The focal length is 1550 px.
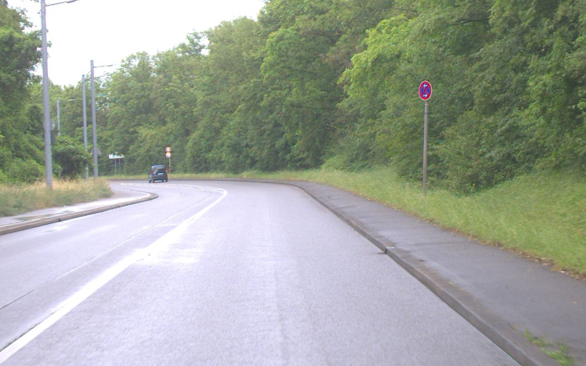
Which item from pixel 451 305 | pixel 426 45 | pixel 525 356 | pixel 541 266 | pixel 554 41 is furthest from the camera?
pixel 426 45

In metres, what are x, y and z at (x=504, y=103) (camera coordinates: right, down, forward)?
(5.92, -2.23, 43.55)

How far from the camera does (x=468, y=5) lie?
50330 mm

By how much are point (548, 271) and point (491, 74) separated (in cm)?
2699

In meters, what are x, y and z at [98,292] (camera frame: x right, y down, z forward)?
(-2.17, 1.22, 17.32)

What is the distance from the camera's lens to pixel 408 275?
61.5 feet

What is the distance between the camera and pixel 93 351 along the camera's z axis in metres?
12.1

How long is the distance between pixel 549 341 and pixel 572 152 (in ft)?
85.9

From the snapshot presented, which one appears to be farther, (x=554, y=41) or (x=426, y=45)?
(x=426, y=45)

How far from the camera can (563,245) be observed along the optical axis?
718 inches

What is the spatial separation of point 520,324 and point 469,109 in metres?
33.9

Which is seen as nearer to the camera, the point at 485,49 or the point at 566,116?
the point at 566,116

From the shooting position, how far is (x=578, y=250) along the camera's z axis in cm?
1740

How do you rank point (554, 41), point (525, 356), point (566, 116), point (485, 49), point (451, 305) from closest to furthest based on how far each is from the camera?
point (525, 356) → point (451, 305) → point (566, 116) → point (554, 41) → point (485, 49)

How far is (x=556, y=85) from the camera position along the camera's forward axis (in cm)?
3355

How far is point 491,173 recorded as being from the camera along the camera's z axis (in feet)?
138

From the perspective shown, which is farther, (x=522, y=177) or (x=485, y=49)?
(x=485, y=49)

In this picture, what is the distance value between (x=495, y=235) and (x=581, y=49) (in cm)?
1108

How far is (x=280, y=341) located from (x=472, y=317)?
2.31 meters

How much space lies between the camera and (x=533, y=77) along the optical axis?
38.9 metres

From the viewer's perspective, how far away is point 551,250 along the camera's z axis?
60.8 ft

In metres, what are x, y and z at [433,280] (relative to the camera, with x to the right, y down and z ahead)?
(1.60, 1.09, 17.63)

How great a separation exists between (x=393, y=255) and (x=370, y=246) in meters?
2.53
